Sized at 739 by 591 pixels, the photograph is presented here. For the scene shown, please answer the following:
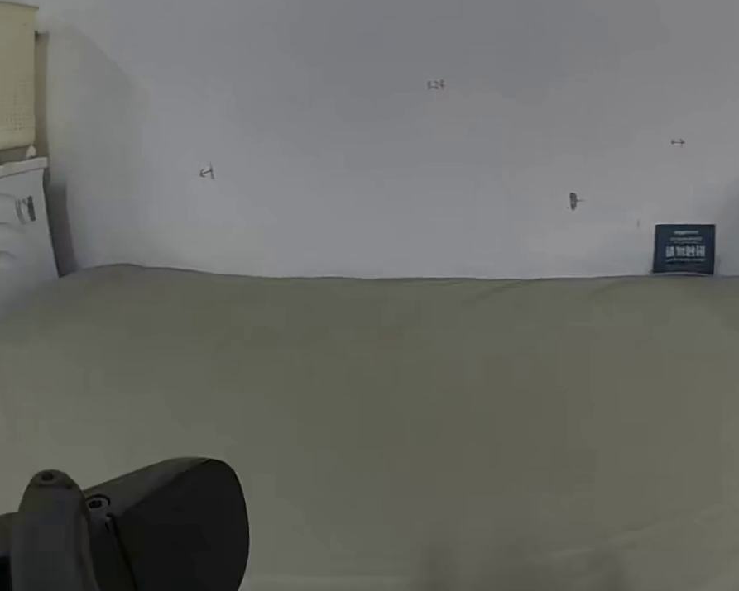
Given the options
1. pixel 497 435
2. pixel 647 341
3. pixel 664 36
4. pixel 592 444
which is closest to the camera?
pixel 592 444

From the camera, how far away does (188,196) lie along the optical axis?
1.294m

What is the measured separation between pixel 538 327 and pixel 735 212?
70.2cm

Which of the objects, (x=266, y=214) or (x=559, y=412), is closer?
(x=559, y=412)

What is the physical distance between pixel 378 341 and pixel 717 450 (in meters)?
0.549

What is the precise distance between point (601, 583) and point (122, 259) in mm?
1523

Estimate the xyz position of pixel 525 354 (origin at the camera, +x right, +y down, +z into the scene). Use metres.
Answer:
(0.241, 0.096, 0.711)

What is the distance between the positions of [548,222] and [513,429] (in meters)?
0.692

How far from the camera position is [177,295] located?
3.632 ft

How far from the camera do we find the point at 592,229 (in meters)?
1.055

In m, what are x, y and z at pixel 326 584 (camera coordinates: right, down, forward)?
(-0.053, 0.248, 0.368)

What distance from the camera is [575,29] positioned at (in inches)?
35.67

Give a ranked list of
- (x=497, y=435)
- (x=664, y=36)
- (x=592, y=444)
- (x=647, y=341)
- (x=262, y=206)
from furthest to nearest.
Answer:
(x=262, y=206), (x=664, y=36), (x=647, y=341), (x=497, y=435), (x=592, y=444)

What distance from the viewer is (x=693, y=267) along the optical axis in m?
1.010

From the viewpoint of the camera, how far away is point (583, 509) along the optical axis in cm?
39.7

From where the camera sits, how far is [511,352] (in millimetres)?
723

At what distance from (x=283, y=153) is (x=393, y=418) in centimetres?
82.3

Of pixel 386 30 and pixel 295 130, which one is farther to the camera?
pixel 295 130

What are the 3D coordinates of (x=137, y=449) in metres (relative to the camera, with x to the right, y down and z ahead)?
(-0.304, 0.195, 0.553)

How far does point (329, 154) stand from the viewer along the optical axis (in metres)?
1.152

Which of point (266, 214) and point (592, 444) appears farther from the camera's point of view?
point (266, 214)

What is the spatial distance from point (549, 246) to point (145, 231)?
3.858 ft

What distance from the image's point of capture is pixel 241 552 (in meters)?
0.091
